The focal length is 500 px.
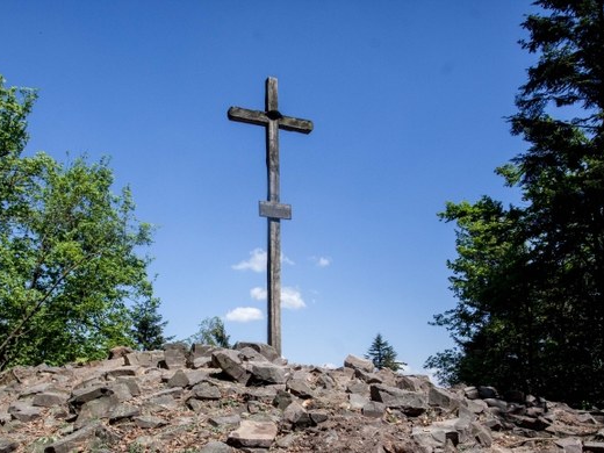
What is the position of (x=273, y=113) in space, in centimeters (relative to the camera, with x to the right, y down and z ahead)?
(-58, -224, 985)

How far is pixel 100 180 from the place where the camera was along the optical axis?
18.4 metres

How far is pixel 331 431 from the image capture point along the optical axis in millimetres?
5988

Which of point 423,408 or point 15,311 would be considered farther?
point 15,311

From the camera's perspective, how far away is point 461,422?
6920 millimetres

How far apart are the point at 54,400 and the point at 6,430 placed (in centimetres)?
83

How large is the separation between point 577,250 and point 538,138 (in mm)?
3329

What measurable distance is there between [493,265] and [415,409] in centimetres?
1865

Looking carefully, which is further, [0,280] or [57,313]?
[57,313]

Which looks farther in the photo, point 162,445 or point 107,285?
point 107,285

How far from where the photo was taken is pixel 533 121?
14902mm

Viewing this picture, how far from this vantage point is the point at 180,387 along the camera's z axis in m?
7.28

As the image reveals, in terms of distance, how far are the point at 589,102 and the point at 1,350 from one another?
1865 cm

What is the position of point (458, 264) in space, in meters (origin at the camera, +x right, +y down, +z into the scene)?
(7.87, 1.92, 25.88)

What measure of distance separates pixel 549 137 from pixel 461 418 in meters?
10.2

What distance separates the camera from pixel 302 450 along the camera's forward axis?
5.62 m

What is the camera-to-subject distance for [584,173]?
12.6 metres

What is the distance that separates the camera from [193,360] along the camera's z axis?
28.3ft

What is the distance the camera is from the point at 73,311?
16.5 metres

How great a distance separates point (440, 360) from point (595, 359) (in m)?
9.20

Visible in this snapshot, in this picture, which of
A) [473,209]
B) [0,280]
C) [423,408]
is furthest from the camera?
[473,209]

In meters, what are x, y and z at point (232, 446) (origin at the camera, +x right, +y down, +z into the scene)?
(-0.79, 2.48, 5.57)

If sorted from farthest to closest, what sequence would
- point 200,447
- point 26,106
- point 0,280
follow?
point 26,106, point 0,280, point 200,447
